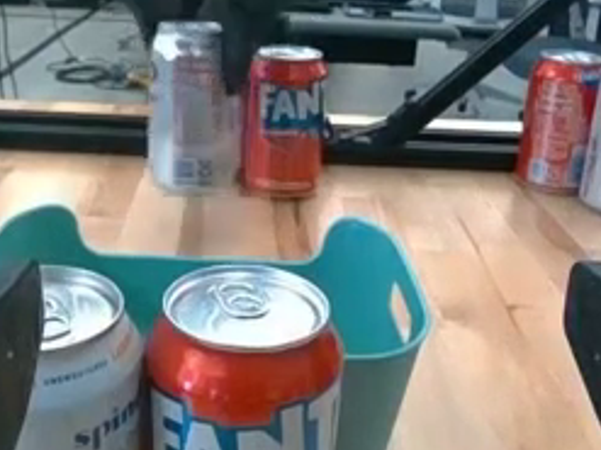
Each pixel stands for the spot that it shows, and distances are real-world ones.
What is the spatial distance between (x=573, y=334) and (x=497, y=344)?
0.38 m

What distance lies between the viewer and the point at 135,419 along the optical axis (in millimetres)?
248

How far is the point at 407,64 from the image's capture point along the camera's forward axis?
3.973 ft

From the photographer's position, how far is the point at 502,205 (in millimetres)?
695

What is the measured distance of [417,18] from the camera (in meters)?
1.25

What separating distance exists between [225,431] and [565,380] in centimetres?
28.0

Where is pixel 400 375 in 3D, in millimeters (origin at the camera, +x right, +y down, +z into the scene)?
(38, 59, 322)

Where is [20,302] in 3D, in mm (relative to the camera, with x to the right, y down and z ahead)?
(-34, 10, 96)

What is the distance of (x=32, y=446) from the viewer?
8.86 inches

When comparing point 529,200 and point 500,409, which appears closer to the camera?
point 500,409

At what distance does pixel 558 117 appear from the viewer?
0.70 metres

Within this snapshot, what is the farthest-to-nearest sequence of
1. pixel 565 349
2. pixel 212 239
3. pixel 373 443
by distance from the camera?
pixel 212 239 → pixel 565 349 → pixel 373 443

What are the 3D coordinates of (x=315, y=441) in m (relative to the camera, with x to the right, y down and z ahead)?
(0.004, 0.064, 0.243)

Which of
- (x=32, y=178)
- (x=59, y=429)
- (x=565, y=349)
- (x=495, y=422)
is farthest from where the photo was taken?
(x=32, y=178)

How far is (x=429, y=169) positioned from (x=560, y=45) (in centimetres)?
17.7

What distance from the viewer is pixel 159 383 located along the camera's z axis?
0.24 meters

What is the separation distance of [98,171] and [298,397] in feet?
1.67

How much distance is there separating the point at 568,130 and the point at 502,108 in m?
0.17

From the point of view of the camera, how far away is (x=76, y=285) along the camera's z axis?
0.26m

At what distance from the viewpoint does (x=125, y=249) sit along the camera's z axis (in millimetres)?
563

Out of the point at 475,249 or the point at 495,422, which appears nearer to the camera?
the point at 495,422

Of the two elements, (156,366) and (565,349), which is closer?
(156,366)

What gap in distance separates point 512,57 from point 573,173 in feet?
0.55
